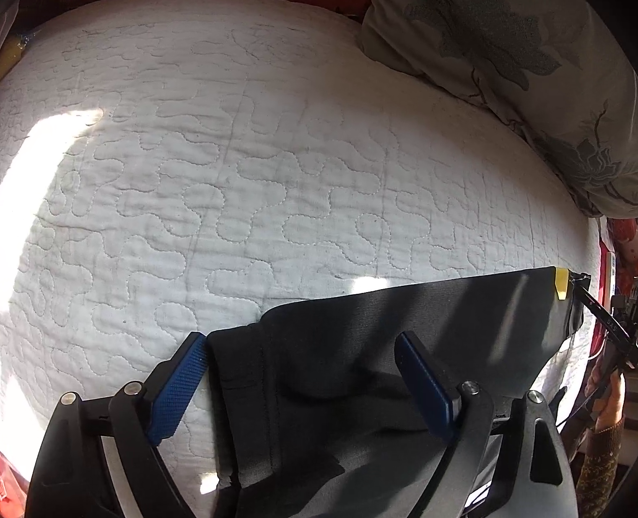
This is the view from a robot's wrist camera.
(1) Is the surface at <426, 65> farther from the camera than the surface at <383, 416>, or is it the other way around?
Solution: surface at <426, 65>
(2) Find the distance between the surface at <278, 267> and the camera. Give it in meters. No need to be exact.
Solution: 0.13
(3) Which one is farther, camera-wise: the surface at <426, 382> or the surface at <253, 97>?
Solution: surface at <253, 97>
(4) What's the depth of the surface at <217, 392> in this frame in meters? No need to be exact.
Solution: 0.11
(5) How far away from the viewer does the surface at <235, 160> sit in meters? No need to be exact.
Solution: 0.13
